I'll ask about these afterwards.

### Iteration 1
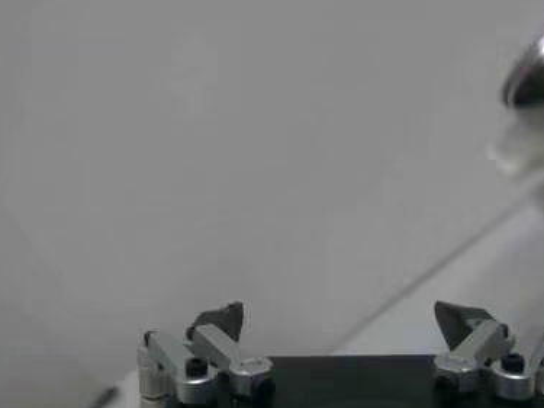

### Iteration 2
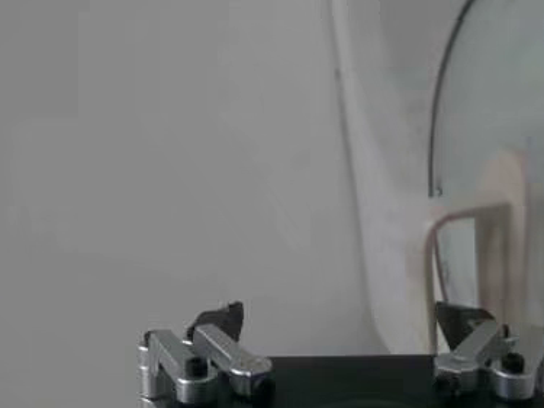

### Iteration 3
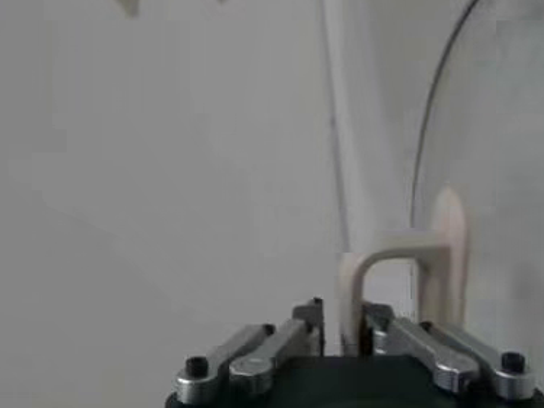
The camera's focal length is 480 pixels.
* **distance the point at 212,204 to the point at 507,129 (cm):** 42.8
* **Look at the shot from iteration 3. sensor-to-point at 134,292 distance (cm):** 59.7
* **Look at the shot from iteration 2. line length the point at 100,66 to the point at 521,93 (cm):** 50.7
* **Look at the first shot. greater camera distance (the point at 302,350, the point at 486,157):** point at 302,350
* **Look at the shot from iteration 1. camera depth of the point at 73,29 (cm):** 68.9
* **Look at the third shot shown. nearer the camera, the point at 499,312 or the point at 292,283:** point at 499,312
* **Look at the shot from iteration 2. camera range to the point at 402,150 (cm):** 40.0
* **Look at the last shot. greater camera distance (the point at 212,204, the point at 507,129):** point at 212,204
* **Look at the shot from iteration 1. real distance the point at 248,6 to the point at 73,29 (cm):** 25.0
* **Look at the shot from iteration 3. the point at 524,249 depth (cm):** 21.3
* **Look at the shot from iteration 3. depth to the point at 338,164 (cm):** 60.7
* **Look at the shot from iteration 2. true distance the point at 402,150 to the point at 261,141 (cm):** 24.4
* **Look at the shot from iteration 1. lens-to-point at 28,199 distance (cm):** 75.6
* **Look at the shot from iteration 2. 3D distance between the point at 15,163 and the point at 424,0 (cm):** 50.8
